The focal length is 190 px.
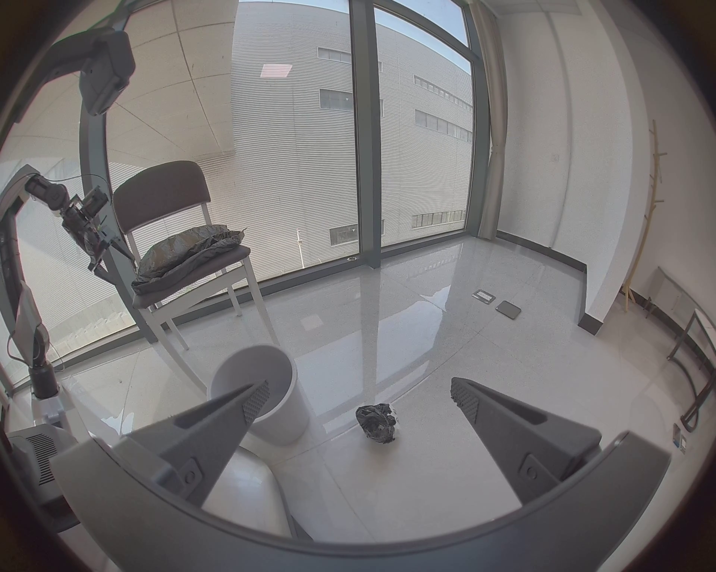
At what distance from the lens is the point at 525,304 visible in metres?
0.925

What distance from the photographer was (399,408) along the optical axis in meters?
0.537

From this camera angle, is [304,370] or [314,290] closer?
[304,370]

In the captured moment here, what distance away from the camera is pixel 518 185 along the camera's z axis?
161.1cm

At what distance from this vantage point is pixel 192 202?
1.967ft

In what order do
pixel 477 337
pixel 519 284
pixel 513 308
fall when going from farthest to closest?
pixel 519 284 → pixel 513 308 → pixel 477 337

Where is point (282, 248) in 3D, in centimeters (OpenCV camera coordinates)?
(-46.5, -24.1, 114.1)

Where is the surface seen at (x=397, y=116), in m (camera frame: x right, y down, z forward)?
(0.293, -1.245, 1.098)

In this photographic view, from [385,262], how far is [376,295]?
44.4cm

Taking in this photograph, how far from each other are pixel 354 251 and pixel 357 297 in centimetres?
48.4

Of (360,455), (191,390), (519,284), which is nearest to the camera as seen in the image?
(360,455)

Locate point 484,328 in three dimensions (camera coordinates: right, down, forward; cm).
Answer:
(60.3, 19.7, 80.3)

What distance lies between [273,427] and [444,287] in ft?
3.614

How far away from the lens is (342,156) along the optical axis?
107.1 centimetres

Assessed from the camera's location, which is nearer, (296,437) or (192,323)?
(296,437)

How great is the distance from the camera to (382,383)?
0.620 meters

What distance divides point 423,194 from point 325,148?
0.958m

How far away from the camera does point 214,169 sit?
0.748 metres

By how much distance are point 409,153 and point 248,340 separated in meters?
1.658

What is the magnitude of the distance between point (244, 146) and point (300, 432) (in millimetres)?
1266

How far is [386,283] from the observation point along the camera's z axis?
46.54 inches

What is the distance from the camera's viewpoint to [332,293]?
3.642ft
